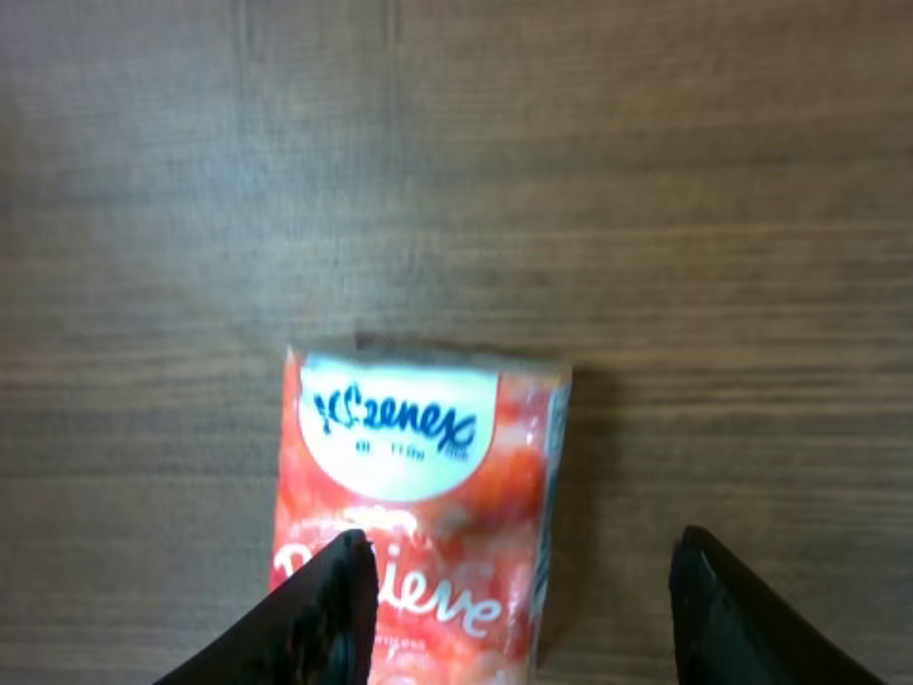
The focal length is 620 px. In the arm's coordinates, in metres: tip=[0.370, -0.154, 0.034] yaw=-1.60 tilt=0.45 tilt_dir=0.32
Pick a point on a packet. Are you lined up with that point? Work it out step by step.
Packet: at (423, 434)
Where the gripper would land: (537, 529)
Gap right in the image ≈ -0.020 m
Gap up in the image ≈ 0.017 m
Image right, in the arm's axes = (cos(yaw), sin(yaw)) = (cos(-1.60), sin(-1.60)) = (-0.029, -1.000)
Image up, in the arm's axes = (-sin(yaw), cos(yaw)) = (1.000, -0.029)
Move = gap right × image right + gap up × image up = -0.020 × (-0.029, -1.000) + 0.017 × (1.000, -0.029) = (0.018, 0.020) m
Target = tip + move = (0.370, -0.154) + (0.018, 0.020) = (0.388, -0.134) m
Distance to move = √(0.018² + 0.020²) = 0.027 m
Lined up (within 0.02 m)? 0.027 ≥ 0.02, so no
